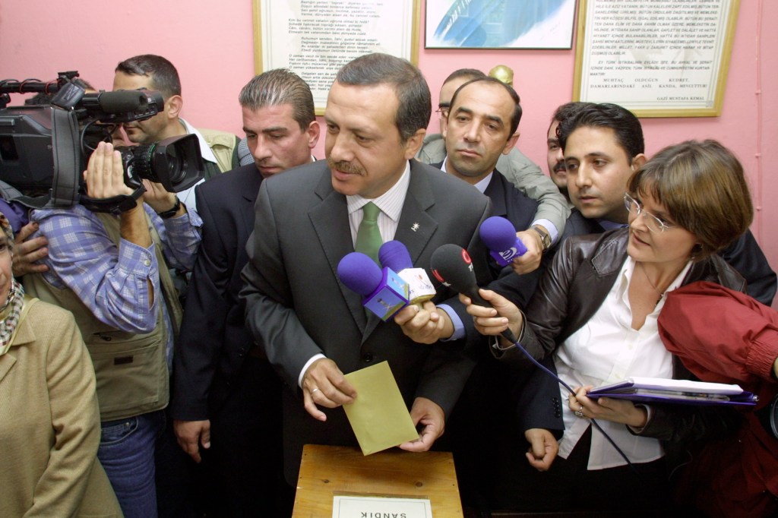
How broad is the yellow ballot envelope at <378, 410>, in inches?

4.8 in

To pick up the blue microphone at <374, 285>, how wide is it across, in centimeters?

8.4 cm

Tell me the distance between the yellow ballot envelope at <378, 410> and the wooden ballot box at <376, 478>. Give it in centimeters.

16.4 cm

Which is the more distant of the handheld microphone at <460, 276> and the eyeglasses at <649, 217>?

The eyeglasses

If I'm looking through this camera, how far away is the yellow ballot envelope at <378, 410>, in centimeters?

152.3 cm

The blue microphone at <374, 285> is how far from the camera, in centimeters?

137.3 cm

